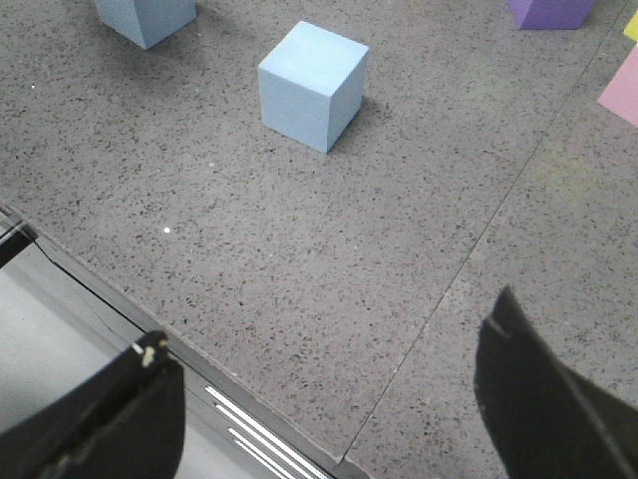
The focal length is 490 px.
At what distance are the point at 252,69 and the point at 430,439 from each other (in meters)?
0.320

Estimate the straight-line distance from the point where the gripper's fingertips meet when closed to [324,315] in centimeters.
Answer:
19.5

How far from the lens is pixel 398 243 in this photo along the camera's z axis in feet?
1.118

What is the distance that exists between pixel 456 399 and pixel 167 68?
1.124ft

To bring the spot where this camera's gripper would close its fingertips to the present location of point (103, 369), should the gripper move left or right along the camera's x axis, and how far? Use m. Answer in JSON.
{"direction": "left", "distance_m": 0.043}

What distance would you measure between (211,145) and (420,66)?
201 mm

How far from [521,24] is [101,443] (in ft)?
1.668

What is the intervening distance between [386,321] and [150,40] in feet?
1.033

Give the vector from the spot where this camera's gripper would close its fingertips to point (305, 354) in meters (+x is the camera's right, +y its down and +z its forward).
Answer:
(-0.009, 0.044, 0.180)

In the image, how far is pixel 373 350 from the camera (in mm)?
300

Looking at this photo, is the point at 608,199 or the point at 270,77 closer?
the point at 270,77

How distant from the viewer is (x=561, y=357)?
11.98 inches

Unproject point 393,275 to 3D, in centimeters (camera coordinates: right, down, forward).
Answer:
(5.2, 3.2, 32.7)

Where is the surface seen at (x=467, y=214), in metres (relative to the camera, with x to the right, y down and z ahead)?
(0.110, -0.010, 0.358)

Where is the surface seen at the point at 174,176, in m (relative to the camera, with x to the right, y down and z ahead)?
(-0.104, -0.038, 0.362)

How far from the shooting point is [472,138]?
0.398 m

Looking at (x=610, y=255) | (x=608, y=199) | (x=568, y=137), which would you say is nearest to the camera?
(x=610, y=255)

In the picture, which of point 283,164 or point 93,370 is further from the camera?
point 93,370

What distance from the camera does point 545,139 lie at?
40.1 centimetres

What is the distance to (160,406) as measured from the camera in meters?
0.104

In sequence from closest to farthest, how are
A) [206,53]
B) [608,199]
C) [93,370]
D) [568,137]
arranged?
[608,199], [568,137], [206,53], [93,370]

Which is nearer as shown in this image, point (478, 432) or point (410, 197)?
point (478, 432)

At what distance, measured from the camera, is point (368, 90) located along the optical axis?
1.382 feet

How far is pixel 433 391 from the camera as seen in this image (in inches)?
11.38

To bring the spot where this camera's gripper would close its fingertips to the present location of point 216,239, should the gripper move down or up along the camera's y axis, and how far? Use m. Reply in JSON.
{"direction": "up", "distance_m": 0.024}

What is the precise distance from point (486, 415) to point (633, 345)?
0.261 metres

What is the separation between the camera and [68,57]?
0.423m
